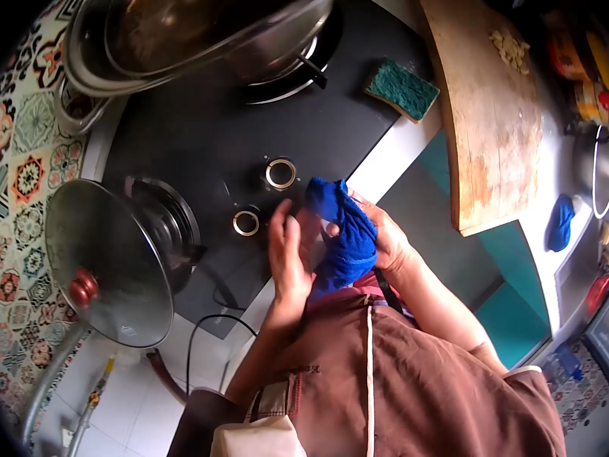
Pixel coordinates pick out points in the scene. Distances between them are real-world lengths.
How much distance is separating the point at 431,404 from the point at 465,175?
1.095 ft

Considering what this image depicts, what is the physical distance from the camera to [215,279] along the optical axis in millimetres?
597

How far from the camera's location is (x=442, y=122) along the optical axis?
1.015 feet

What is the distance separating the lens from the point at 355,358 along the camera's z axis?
0.194 meters

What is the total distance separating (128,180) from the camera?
298 mm

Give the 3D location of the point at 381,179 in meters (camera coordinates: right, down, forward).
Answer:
(0.124, -0.081, 0.364)

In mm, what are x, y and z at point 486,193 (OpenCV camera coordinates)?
(319, -67, 320)

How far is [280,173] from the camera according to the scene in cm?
32.1

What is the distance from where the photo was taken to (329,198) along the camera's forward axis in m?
0.296

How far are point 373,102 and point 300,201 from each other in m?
0.192

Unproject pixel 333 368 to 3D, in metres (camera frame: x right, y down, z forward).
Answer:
(0.025, 0.129, 0.188)

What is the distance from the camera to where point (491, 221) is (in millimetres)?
339

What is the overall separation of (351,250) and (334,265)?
32 mm

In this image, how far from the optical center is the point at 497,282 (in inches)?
45.81

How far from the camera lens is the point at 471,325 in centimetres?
24.8
